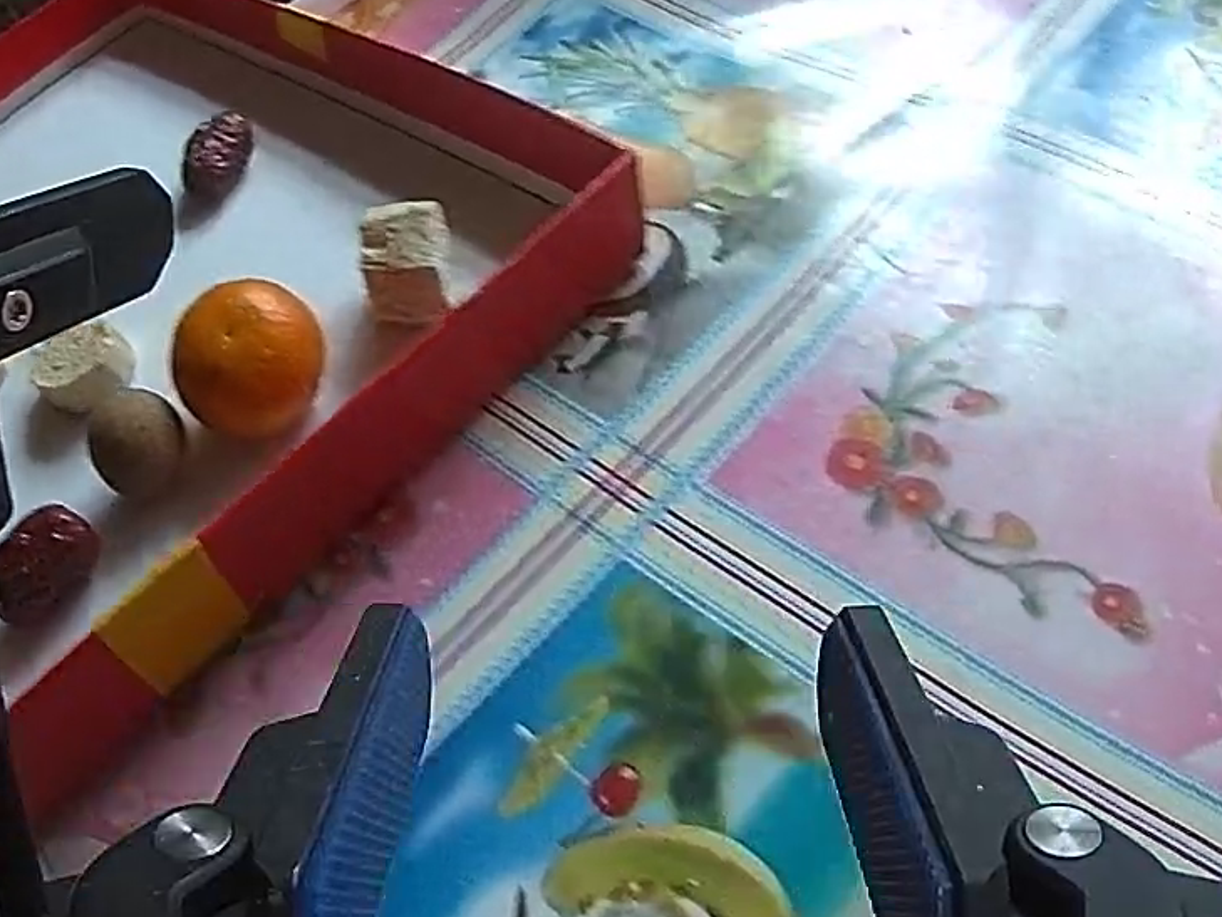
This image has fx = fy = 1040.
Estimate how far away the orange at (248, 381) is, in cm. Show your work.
Actual size ≈ 3.3 cm
Edge pixels: (248, 279), (248, 438)
Apparent size = 438 - 279 = 159 px
Distance = focal length · actual size / apparent size = 1040 · 3.3 / 159 = 21.6 cm
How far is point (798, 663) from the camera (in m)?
0.17
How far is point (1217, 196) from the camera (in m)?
0.23
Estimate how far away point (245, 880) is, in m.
0.07
